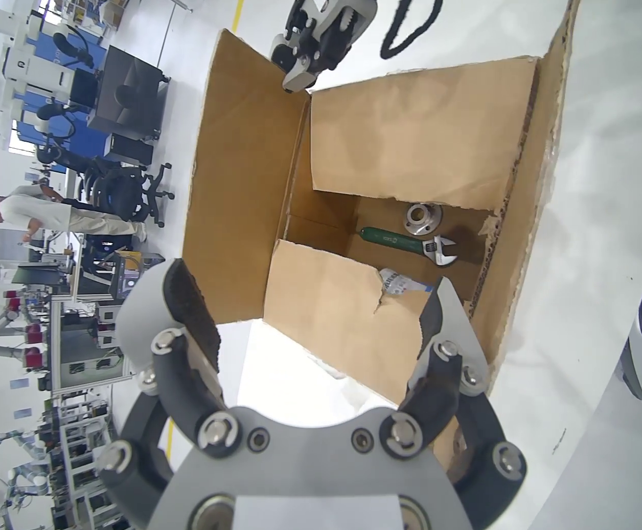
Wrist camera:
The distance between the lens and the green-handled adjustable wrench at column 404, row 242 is 35.6cm.
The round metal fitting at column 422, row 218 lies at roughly 33.9cm from the camera.
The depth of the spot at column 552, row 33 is 27.4cm.
